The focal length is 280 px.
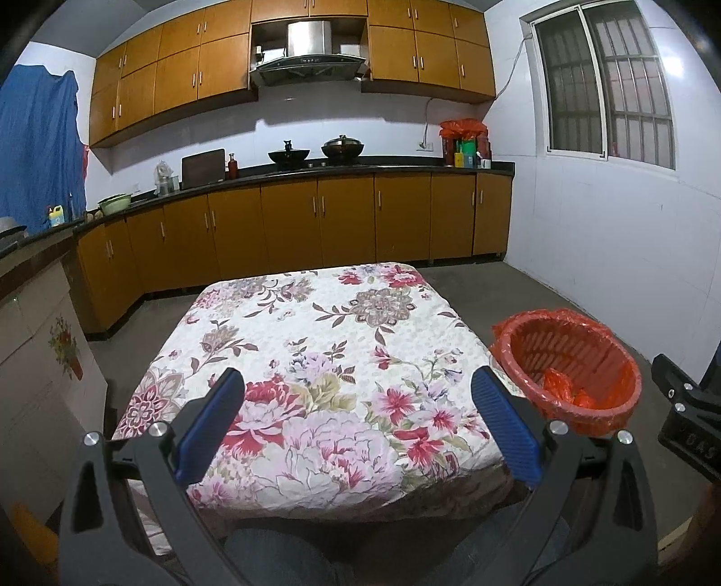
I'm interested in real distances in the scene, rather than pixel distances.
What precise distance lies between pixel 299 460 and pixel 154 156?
273.1 centimetres

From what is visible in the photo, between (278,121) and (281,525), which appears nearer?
(281,525)

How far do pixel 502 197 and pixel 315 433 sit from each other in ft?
7.29

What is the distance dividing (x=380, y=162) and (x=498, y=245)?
47.93 inches

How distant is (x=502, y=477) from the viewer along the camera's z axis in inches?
9.57

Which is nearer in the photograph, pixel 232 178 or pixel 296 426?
pixel 296 426

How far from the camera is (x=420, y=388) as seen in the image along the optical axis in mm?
325

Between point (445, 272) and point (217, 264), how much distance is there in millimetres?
1649

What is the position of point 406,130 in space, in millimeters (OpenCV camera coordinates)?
(413, -1431, 2083)

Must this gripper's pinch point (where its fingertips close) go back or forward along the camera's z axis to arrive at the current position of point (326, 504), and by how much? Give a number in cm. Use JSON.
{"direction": "forward", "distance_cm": 7.5}

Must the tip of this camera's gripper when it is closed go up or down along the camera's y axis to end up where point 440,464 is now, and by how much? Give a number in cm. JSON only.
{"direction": "down", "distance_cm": 13.4}

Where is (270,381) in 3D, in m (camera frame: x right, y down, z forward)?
(-0.119, 0.117, 0.347)

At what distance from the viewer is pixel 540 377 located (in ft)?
1.58

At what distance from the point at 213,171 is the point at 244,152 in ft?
0.99

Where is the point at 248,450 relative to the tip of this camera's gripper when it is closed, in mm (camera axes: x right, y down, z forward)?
(-117, 131, 115)

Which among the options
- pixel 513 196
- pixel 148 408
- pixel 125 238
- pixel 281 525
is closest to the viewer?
pixel 281 525

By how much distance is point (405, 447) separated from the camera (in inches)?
9.78

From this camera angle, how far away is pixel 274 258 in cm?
181.5

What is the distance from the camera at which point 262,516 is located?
19.9cm

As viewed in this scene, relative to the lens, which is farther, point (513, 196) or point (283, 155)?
point (513, 196)

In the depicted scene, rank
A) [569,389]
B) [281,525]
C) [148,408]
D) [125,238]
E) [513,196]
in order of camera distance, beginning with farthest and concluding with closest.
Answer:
[513,196]
[125,238]
[569,389]
[148,408]
[281,525]

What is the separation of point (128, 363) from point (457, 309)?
1.87 meters

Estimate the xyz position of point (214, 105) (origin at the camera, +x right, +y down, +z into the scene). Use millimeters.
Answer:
(-1160, -1520, 1611)

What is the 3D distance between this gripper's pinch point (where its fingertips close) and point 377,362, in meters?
0.26

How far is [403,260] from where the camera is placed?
2.00 metres

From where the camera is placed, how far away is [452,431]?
0.851 feet

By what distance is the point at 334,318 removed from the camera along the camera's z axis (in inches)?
19.43
